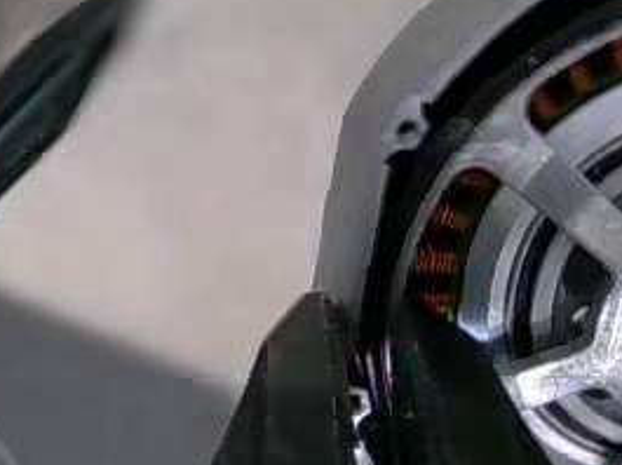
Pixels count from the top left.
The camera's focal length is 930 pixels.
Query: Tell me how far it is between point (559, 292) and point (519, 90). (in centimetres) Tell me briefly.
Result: Roughly 2.4 centimetres in a straight line.
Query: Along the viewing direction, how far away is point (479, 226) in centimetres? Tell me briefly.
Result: Approximately 9.5 centimetres.
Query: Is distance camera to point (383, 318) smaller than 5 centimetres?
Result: No
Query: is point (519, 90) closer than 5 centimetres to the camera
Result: No
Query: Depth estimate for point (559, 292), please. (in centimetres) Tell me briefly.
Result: Close to 9.9 centimetres.
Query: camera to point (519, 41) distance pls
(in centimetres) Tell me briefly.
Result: Looks like 8.9 centimetres.
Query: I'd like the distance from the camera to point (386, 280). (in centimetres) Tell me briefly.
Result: 9.3 centimetres, roughly.
